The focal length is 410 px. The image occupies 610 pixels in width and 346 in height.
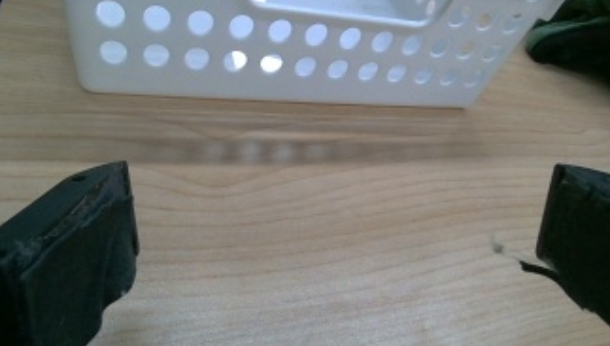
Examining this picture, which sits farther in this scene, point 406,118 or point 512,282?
point 406,118

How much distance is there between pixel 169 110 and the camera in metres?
0.165

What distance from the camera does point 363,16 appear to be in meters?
0.163

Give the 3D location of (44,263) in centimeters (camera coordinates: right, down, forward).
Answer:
(-3.7, 1.3, 5.7)

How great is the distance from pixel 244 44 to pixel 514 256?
5.28 inches

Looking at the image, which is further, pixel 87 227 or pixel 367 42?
pixel 367 42

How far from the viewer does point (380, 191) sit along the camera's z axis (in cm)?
16.7

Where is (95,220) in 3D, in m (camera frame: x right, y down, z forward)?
(-0.036, 0.008, 0.068)

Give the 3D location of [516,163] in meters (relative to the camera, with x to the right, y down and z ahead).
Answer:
(0.105, -0.005, 0.205)

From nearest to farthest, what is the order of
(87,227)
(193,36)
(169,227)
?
(87,227) → (169,227) → (193,36)

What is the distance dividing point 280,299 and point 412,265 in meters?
0.051

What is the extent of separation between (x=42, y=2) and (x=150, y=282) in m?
0.160

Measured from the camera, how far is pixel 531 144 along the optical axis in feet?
0.728

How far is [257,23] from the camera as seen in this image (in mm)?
152

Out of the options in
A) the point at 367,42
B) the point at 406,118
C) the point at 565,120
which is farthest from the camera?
the point at 565,120

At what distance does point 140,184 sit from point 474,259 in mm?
125

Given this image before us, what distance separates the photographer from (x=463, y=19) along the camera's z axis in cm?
17.3

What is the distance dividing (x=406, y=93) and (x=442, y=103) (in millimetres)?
25

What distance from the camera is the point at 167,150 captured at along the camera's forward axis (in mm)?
151

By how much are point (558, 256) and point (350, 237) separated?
0.070m

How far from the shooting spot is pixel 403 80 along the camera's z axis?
194 millimetres

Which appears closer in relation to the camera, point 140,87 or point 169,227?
point 169,227

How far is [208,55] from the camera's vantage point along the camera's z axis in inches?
6.25
